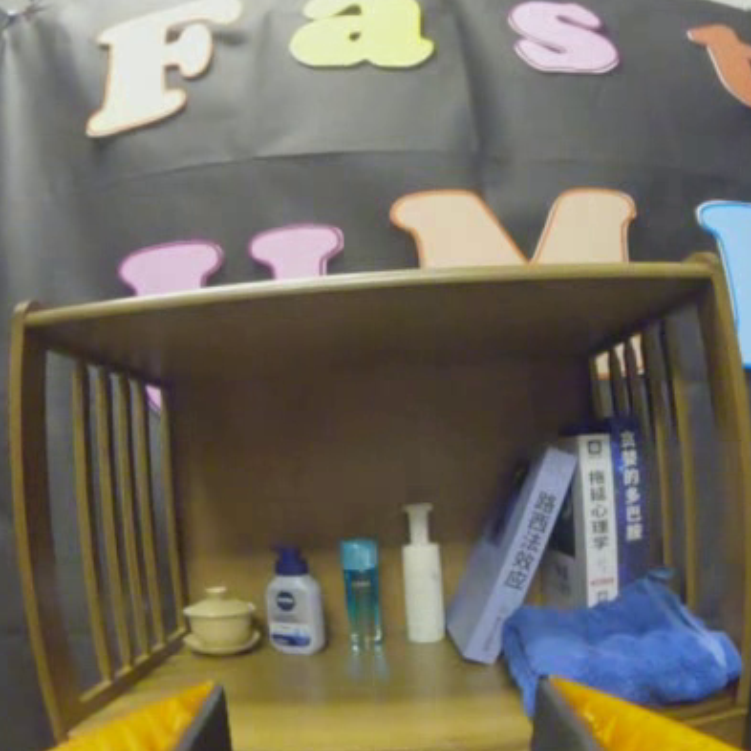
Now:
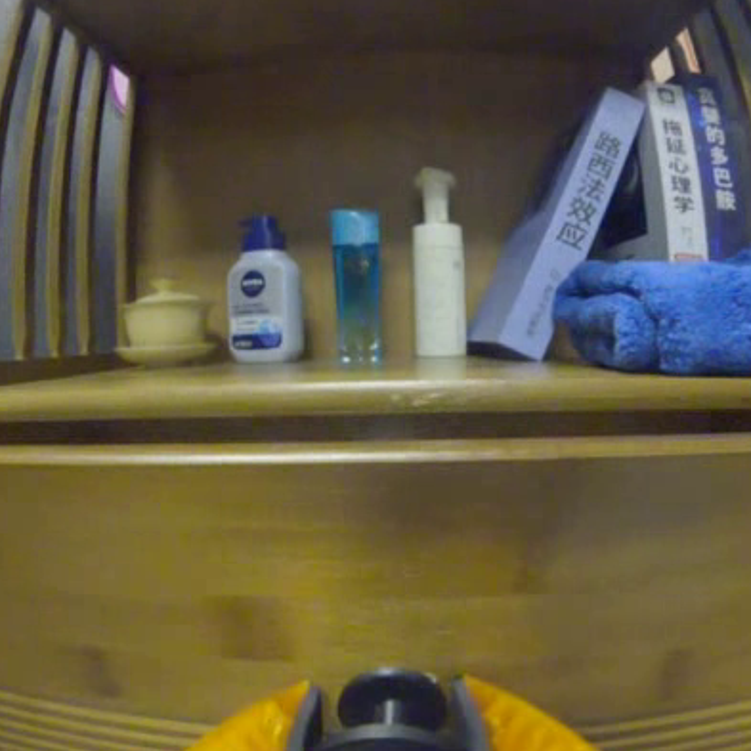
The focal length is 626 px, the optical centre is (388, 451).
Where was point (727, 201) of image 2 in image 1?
[635, 532]
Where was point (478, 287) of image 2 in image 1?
[452, 592]
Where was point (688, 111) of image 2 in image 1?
[611, 459]
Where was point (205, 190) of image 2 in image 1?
[233, 493]
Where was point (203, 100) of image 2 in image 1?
[224, 409]
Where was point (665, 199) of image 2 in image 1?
[587, 538]
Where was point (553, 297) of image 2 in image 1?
[501, 629]
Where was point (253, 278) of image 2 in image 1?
[285, 596]
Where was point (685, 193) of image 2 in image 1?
[602, 533]
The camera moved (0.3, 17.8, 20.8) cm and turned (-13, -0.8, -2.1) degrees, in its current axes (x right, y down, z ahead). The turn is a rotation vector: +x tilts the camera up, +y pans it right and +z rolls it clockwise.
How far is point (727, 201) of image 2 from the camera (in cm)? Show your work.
In image 1: (635, 532)
Lens distortion: too large to triangulate
Depth by eye: about 37.6 cm
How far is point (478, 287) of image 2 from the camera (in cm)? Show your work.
In image 1: (452, 592)
Lens distortion: too large to triangulate
Depth by eye: about 56.0 cm
